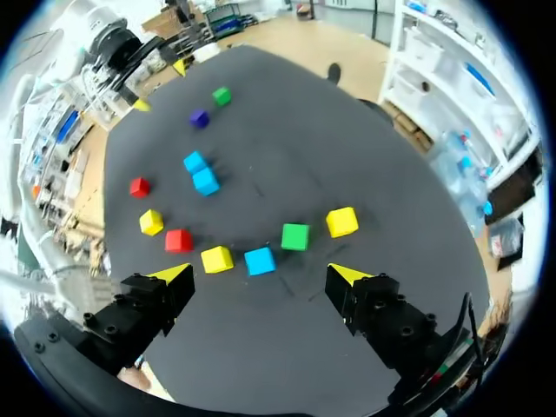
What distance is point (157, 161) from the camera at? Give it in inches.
Approximately 14.3 inches.

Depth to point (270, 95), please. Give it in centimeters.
Looks like 37.2 centimeters.

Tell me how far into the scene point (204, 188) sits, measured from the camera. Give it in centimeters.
Roughly 28.2 centimeters.

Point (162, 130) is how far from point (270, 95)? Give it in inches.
That's roughly 11.4 inches.

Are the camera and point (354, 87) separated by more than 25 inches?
yes

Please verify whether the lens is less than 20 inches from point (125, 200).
yes

